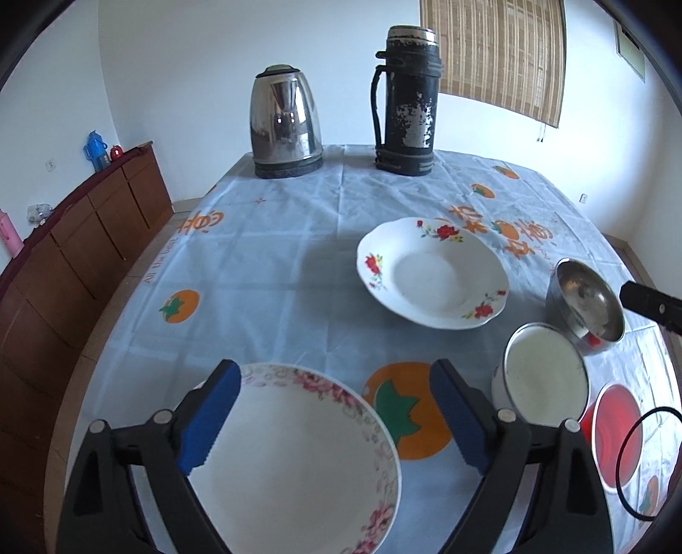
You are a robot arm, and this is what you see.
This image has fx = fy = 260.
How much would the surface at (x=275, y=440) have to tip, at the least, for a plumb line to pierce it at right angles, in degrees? 5
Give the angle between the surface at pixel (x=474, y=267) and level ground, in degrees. 33
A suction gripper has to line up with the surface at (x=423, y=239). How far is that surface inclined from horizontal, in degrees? 39
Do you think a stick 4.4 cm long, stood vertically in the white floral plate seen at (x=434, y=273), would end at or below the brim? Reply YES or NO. NO.
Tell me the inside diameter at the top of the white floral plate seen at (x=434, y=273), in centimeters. 16.3
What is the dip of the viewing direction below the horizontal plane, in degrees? 45
